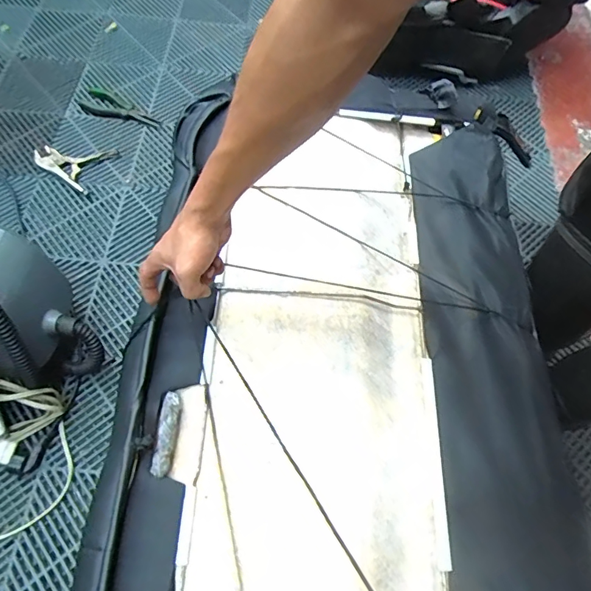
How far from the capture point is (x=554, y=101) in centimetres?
117.6

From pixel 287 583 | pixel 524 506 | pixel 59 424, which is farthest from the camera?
pixel 59 424

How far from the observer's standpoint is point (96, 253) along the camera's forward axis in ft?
2.967

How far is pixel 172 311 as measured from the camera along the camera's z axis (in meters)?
0.576

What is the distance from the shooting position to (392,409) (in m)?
0.582

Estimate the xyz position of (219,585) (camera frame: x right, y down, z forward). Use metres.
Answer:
(-0.080, 0.305, 0.471)

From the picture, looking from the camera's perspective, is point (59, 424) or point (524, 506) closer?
point (524, 506)

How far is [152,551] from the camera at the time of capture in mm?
476

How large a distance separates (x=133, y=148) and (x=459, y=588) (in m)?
1.018

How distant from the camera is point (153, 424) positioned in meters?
0.531

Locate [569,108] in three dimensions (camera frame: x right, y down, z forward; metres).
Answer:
(0.719, -0.491, 1.172)

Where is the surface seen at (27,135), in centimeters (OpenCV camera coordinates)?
(-60.8, -36.3, 101.4)

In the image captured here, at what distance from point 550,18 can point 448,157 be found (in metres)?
0.510

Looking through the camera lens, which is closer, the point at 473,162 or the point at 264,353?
the point at 264,353

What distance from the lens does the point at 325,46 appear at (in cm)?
31.9

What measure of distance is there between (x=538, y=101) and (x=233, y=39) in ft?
2.670

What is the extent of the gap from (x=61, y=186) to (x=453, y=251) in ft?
2.646

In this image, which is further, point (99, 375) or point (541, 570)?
point (99, 375)

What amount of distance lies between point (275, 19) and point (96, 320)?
0.680 meters

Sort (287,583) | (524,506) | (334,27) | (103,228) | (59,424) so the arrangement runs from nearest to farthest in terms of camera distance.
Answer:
(334,27) < (287,583) < (524,506) < (59,424) < (103,228)

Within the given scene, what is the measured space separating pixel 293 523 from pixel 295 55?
0.472 m

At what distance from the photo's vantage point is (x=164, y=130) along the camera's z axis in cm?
106.4

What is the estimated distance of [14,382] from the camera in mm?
670
